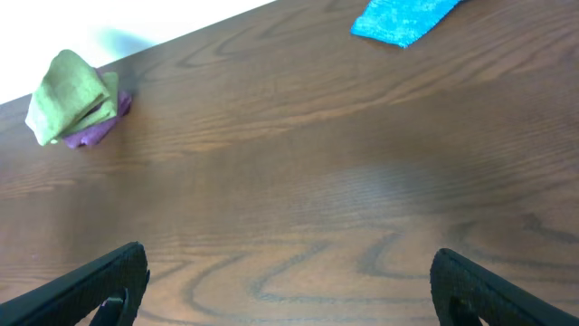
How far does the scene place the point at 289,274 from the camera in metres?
0.352

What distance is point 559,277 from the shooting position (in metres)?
0.269

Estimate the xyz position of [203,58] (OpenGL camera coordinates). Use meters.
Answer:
(-0.176, 0.217, -0.615)

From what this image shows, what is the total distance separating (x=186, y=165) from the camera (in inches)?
19.29

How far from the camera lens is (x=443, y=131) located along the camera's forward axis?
14.52 inches

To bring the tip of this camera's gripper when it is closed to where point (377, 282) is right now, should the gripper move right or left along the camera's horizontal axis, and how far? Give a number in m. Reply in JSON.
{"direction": "right", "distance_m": 0.099}

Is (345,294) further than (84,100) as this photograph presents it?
No

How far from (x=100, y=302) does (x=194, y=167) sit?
421mm

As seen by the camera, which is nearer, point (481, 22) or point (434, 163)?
point (434, 163)

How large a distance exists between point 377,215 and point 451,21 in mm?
327

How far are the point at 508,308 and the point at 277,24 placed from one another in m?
0.608

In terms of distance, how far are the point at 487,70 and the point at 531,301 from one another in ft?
1.368

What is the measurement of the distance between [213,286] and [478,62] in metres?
0.463

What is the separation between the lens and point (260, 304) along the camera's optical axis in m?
0.347

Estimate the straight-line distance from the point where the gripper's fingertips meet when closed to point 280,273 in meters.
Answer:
0.280

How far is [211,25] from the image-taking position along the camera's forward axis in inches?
26.19

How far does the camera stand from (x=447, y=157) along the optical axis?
35.3 centimetres

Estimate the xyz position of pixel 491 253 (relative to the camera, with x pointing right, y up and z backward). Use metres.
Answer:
(0.208, -0.093, -0.295)

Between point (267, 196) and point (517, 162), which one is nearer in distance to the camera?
point (517, 162)

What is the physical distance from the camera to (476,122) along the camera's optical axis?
0.360 meters

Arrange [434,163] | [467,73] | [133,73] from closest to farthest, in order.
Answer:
[434,163], [467,73], [133,73]

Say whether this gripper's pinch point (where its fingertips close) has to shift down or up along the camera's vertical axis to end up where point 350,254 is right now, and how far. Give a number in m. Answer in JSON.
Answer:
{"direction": "down", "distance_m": 0.073}

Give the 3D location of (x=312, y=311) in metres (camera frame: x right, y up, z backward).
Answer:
(0.029, -0.167, -0.325)

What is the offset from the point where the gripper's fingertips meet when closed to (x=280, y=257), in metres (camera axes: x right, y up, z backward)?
(-0.007, -0.084, -0.270)

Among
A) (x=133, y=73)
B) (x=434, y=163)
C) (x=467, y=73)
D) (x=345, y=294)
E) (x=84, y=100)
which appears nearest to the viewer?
(x=345, y=294)

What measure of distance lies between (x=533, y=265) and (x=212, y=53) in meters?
0.609

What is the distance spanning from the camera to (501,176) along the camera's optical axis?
324 mm
